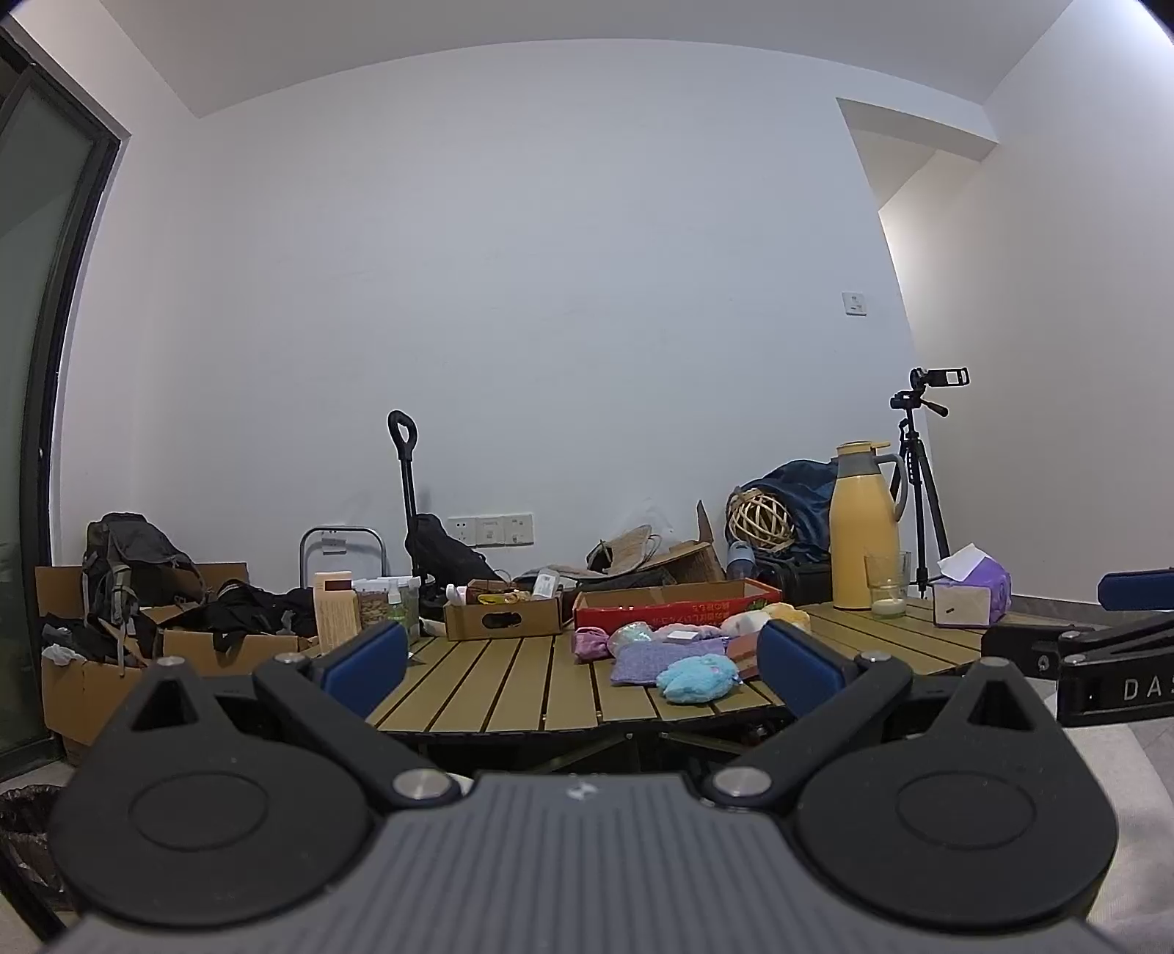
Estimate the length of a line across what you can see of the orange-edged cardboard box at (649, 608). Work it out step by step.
Actual span ≈ 32.9 cm
Opposite edges: (574, 614), (780, 598)
Span in the image = √((780 - 574)² + (614 - 598)²) = 207 px
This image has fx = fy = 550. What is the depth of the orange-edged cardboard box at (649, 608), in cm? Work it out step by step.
Distance = focal length × actual span / span in the image = 550 × 32.9 / 207 = 87.4 cm
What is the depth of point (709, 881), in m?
0.043
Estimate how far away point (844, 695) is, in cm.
8.1
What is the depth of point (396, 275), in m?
1.679
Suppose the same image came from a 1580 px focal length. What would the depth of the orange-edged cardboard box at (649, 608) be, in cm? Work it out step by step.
Distance = focal length × actual span / span in the image = 1580 × 32.9 / 207 = 251.1 cm
